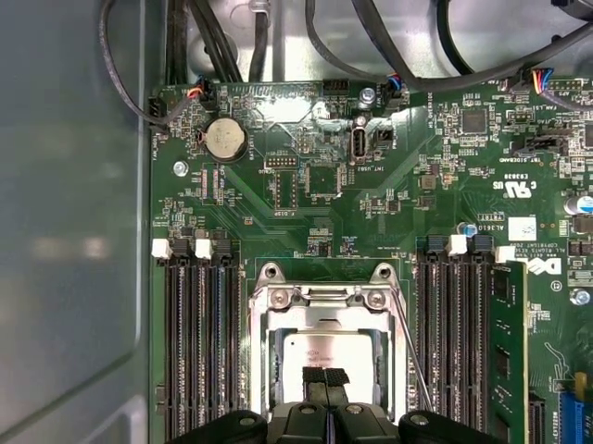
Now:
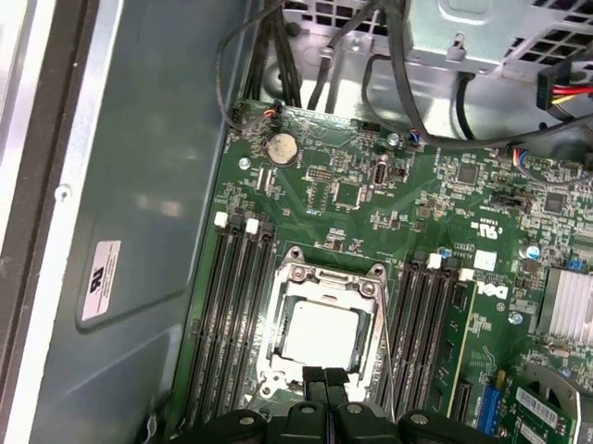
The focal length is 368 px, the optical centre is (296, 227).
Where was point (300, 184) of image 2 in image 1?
[259, 180]
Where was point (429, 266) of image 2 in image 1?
[451, 253]
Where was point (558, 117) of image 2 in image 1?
[580, 16]
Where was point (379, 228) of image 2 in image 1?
[374, 216]
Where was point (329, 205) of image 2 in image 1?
[302, 200]
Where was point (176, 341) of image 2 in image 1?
[140, 419]
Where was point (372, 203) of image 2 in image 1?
[357, 184]
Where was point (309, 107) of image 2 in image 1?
[252, 79]
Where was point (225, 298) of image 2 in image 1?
[191, 349]
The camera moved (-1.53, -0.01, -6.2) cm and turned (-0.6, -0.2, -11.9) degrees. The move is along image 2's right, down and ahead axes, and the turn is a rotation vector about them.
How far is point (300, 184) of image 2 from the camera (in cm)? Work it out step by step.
Match in image 1: (259, 180)
Lens distortion: small
With the camera's turn undone = (259, 180) rotated by (0.6, 0.2, 11.9) degrees = (271, 170)
Shift in x = 271 - 300 = -29 px
Pixels from centre = 271 - 296 = -25 px
Depth = (focal length × move right - pixels from centre × move ahead) / shift = (368 × (-1.53) - (-25) × (-6.2)) / (-29) = (-563.04 - 155) / (-29) = -718.04 / (-29) = 24.8 cm
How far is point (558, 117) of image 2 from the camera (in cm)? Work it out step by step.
Match in image 1: (580, 16)
Lens distortion: small
With the camera's turn undone = (580, 16) rotated by (0.6, 0.2, 11.9) degrees = (622, 74)
Shift in x = 622 - 558 = 64 px
Pixels from centre = 622 - 296 = 326 px
Depth = (focal length × move right - pixels from centre × move ahead) / shift = (368 × (-1.53) - 326 × (-6.2)) / 64 = (-563.04 - (-2021.2)) / 64 = 1458.16 / 64 = 22.8 cm
